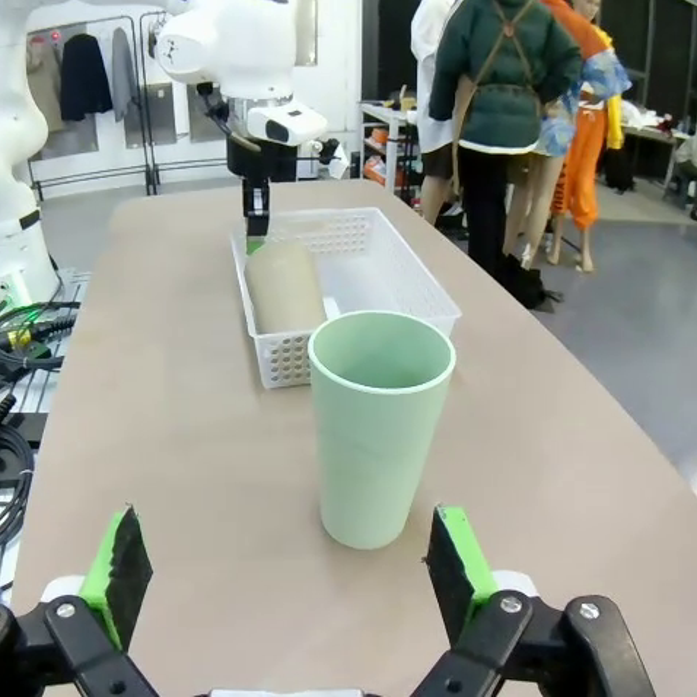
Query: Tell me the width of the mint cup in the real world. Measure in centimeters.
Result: 7.2 centimeters
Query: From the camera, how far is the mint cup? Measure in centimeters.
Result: 28.9 centimeters
